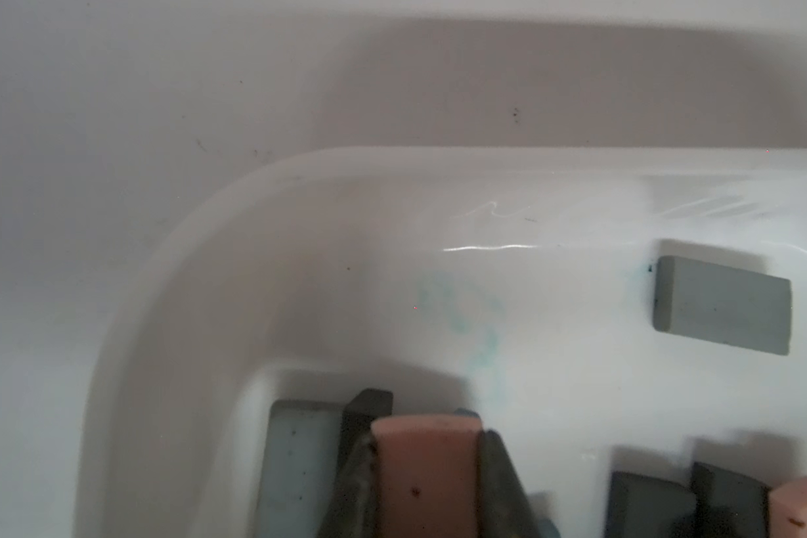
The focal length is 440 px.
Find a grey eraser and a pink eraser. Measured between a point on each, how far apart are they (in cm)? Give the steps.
Grey eraser: at (721, 313), depth ≈ 14.8 cm
Pink eraser: at (426, 507), depth ≈ 8.1 cm
Offset in the image plane ≈ 10.2 cm
Depth offset = 14.8 − 8.1 = 6.7 cm
Total distance = √(offset in the image plane² + depth offset²) = √(10.2² + 6.7²) = 12.2 cm
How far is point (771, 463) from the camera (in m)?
0.152
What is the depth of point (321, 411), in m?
0.130
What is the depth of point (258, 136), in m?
0.150
